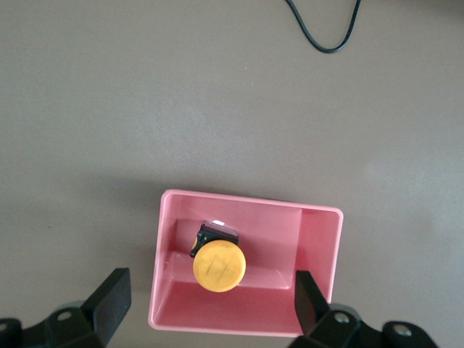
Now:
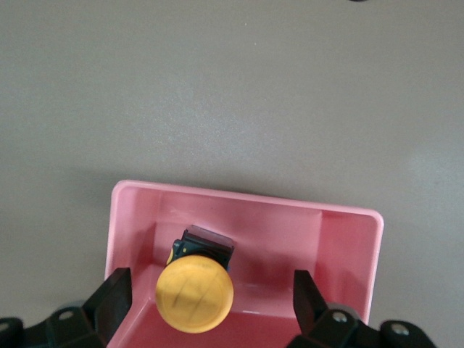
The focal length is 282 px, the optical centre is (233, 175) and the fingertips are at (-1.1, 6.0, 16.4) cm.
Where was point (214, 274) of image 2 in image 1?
[234, 252]
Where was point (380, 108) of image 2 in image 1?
[343, 132]
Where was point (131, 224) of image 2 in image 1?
[167, 221]
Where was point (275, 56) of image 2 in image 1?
[268, 92]
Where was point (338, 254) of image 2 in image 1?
[313, 240]
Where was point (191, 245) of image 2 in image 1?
[210, 234]
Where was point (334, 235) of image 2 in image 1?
[310, 226]
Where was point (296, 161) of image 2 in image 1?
[283, 171]
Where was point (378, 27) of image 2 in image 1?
[342, 72]
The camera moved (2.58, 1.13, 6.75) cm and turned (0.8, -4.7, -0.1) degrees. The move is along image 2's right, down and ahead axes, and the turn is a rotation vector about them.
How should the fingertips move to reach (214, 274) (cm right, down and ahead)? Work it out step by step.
Match in image 1: (234, 252)
Lens distortion: small
With the camera's turn undone = (234, 252) rotated by (-0.8, 4.7, 0.1) degrees = (257, 257)
Shift in x = 257 - 214 = 43 px
Pixels from centre = 257 - 233 = 24 px
Depth = (focal length * move right - pixels from centre * move ahead) / shift = (282 * 2.58 - 24 * 6.75) / 43 = (727.56 - 162) / 43 = 565.56 / 43 = 13.2 cm
Right of the camera = (x - centre x) * depth / focal length = (214 - 233) * 13.2 / 282 = -0.9 cm
Down from the camera = (y - centre y) * depth / focal length = (274 - 175) * 13.2 / 282 = 4.6 cm
From the fingertips = (right, down, depth) - fingertips = (-0.9, 4.6, 13.2) - (-1.1, 6.0, 16.4) = (0.2, -1.4, -3.2) cm
Would the fingertips close on that exact spot? maybe
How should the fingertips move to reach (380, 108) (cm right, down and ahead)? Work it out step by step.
Match in image 1: (343, 132)
Lens distortion: small
With the camera's turn undone = (343, 132) rotated by (-0.8, 4.7, 0.1) degrees = (370, 135)
Shift in y = 135 - 108 = 27 px
Pixels from centre = 135 - 175 = -40 px
Depth = (focal length * move down - pixels from centre * move ahead) / shift = (282 * 1.13 - (-40) * 6.75) / 27 = (318.66 - (-270)) / 27 = 588.66 / 27 = 21.8 cm
Right of the camera = (x - centre x) * depth / focal length = (380 - 233) * 21.8 / 282 = 11.4 cm
Down from the camera = (y - centre y) * depth / focal length = (108 - 175) * 21.8 / 282 = -5.2 cm
From the fingertips = (right, down, depth) - fingertips = (11.4, -5.2, 21.8) - (-1.1, 6.0, 16.4) = (12.5, -11.2, 5.4) cm
Would the fingertips close on that exact spot? no
